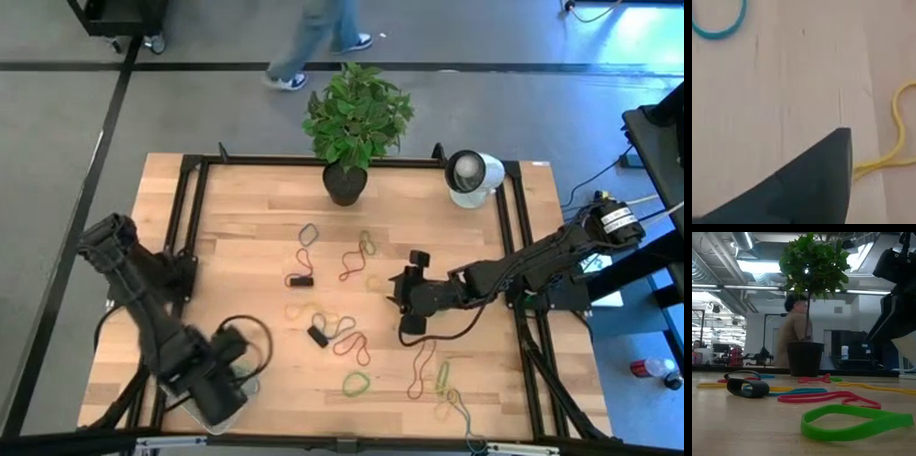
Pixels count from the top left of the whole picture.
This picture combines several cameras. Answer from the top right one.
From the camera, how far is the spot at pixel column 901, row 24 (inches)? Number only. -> 8
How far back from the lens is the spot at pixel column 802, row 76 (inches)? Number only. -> 8
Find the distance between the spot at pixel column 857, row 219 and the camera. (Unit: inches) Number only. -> 7
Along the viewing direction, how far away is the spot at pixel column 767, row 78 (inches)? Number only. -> 7
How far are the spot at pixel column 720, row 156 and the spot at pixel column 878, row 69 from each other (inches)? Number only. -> 3
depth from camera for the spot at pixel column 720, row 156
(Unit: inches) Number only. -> 7
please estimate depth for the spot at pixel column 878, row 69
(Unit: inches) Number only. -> 8
